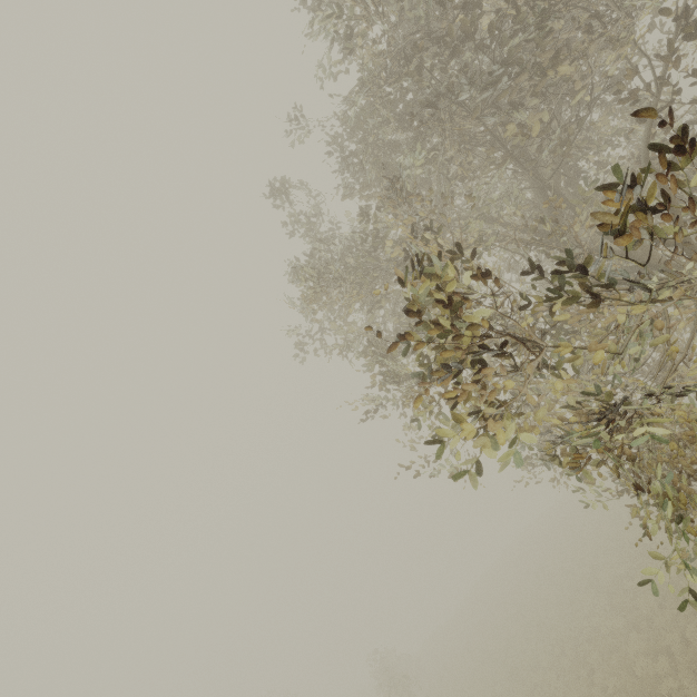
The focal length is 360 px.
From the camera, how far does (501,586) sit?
32.3 metres

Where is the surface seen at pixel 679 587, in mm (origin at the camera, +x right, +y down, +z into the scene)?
(12326, 8865, 13256)

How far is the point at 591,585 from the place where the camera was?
1807cm

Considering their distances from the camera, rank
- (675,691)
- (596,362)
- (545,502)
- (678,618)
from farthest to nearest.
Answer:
(545,502), (678,618), (675,691), (596,362)

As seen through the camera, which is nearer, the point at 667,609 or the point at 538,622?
the point at 667,609

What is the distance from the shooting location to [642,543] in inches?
686

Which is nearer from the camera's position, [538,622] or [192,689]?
[538,622]

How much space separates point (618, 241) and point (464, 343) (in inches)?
44.1

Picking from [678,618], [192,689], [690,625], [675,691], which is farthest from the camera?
[192,689]

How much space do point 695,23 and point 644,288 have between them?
4556 mm

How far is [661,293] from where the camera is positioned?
11.7ft

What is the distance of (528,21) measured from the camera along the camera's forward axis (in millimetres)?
4513

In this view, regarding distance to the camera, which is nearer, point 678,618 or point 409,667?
point 678,618

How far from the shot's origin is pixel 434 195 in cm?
803

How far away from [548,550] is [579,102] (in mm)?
34620

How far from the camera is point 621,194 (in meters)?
1.94

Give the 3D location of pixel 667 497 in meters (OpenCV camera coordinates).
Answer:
(2.39, 1.11, 2.66)

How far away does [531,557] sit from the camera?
1249 inches

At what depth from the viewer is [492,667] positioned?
63.2ft

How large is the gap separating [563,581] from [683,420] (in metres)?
25.7
